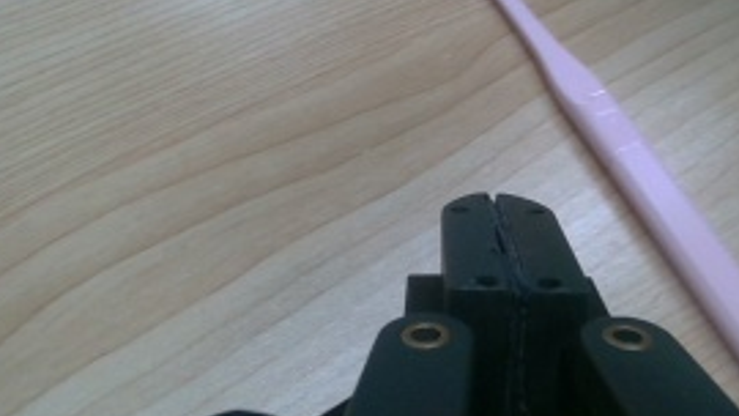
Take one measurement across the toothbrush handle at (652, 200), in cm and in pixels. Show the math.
Actual span ≈ 1.2 cm
Edge pixels: (636, 213), (674, 185)
Span in pixels = √((674 - 636)² + (213 - 185)²) = 47 px
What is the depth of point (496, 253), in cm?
9.4
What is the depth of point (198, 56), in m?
0.167
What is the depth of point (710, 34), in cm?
18.0
